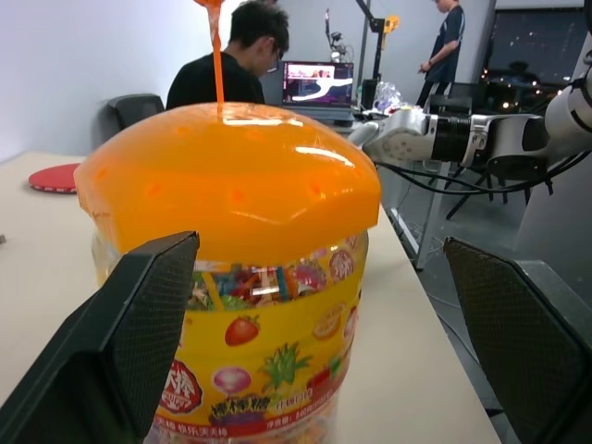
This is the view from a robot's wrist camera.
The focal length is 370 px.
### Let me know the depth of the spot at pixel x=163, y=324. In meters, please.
0.075 meters

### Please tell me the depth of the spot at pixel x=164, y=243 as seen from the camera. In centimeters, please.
8.5 centimeters

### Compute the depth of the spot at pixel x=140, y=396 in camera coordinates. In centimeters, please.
6.5 centimeters

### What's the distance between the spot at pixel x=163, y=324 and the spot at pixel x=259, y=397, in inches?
3.2 inches

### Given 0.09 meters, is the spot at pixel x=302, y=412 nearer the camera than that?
No

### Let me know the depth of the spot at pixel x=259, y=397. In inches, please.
5.5 inches

